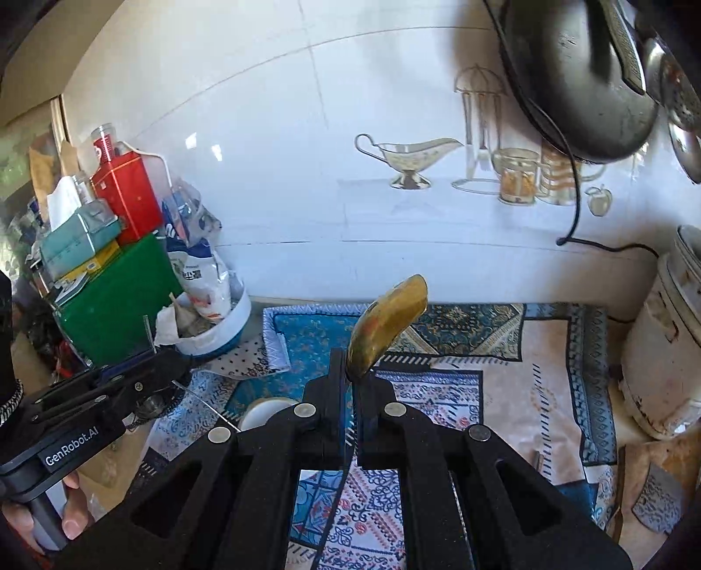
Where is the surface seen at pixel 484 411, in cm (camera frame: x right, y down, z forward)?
(19.8, 17.0, 31.3)

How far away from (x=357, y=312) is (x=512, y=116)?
380 millimetres

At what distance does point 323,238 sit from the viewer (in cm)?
41.4

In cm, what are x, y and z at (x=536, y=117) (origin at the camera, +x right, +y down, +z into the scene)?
(20.0, -17.8, 18.2)

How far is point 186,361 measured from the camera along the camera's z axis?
144 millimetres

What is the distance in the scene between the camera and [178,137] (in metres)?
0.356

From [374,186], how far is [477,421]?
348 mm

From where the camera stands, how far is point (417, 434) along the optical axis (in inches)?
2.60

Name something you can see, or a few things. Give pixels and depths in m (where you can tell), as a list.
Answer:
- cup (263, 410): 0.289 m
- gold spoon (390, 327): 0.099 m
- white rice cooker (662, 351)
- cleaver (657, 500)

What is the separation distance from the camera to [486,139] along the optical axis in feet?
0.820

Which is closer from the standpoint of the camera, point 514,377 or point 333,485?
point 333,485

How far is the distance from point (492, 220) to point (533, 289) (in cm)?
13.9

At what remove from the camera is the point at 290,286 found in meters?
0.503

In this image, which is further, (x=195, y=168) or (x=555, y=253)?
(x=195, y=168)

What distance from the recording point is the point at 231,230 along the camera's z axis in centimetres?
46.0

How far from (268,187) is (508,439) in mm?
500

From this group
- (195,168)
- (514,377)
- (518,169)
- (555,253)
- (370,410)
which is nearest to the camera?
(370,410)

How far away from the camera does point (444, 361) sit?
391 millimetres
